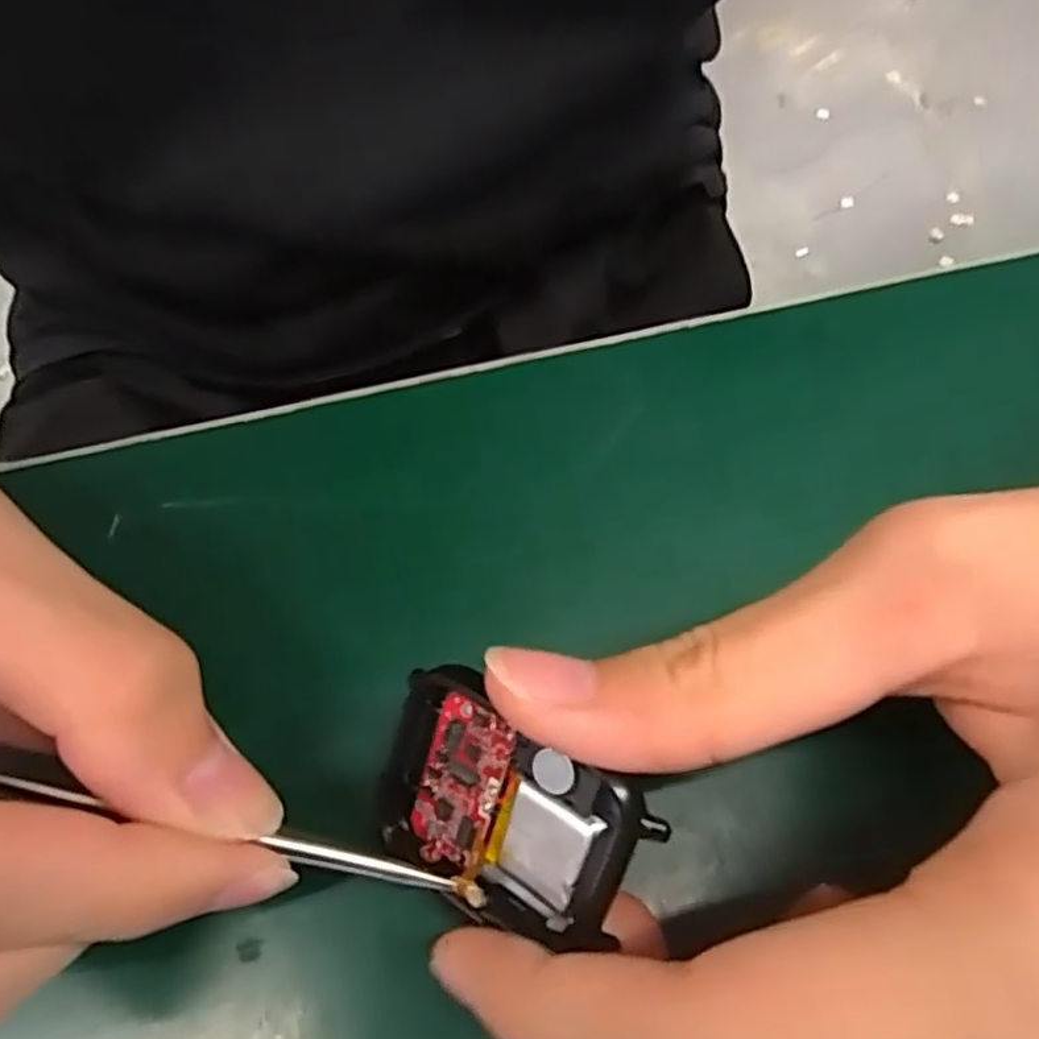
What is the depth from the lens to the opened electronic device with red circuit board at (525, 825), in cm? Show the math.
Edge pixels: (415, 672), (614, 947)
Physical size parallel to the image plane ≈ 5.5 cm
Apparent size = √((614 − 415)² + (947 − 672)²) = 339 px
Focal length ≈ 810 px
Depth = focal length × physical size / apparent size = 810 × 5.5 / 339 = 13.1 cm
